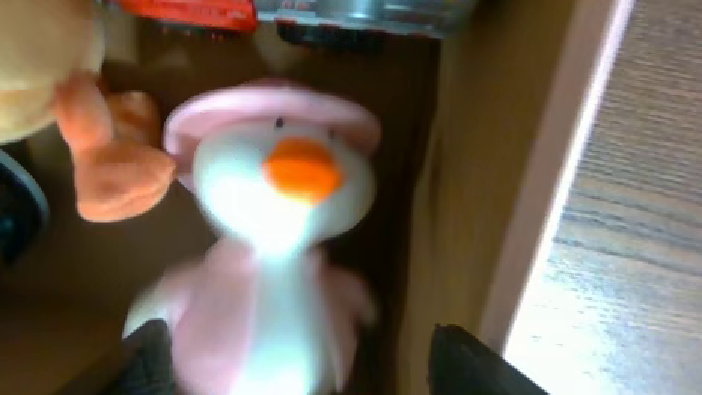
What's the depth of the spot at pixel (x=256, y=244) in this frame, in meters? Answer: I'd say 0.135 meters.
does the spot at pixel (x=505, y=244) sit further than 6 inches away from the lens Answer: No.
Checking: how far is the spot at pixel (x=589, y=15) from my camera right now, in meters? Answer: Depth: 0.076 meters.
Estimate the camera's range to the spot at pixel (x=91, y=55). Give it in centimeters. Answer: It's 13.2 centimeters away.
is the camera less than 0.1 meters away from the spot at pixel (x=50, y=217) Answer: No.
